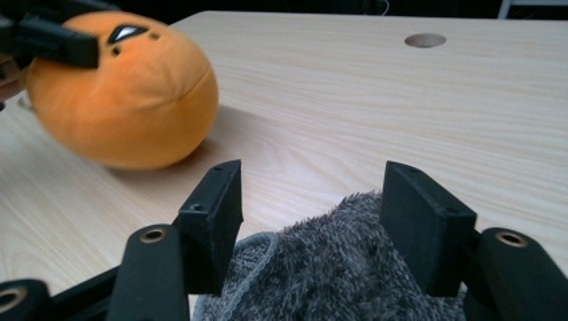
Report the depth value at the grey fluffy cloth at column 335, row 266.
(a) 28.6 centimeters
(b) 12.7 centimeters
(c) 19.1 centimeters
b

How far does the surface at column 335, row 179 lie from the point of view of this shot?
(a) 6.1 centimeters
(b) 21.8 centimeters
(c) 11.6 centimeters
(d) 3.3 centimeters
b

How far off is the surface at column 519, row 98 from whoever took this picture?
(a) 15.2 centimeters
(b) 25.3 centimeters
b

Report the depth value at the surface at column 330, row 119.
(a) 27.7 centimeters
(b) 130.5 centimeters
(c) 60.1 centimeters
a

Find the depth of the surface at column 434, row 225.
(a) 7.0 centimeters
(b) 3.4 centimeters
a

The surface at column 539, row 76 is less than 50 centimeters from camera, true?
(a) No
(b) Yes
b

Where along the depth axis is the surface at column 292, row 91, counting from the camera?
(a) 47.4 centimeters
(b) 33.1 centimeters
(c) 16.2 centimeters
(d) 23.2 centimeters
b

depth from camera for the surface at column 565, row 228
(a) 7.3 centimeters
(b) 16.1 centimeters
b

